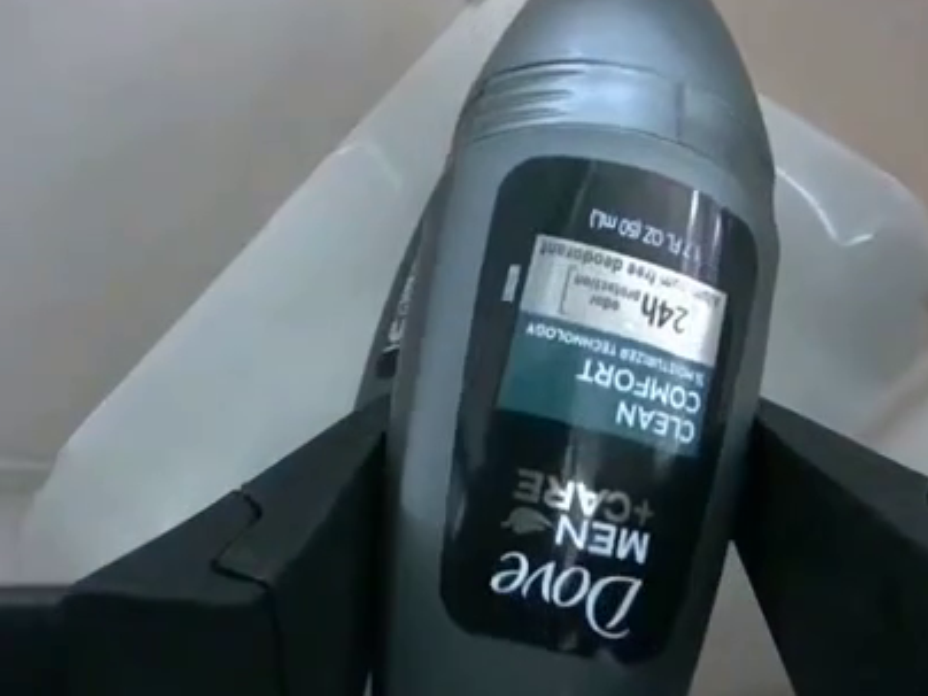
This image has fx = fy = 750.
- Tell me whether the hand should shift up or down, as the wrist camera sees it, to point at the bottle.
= up
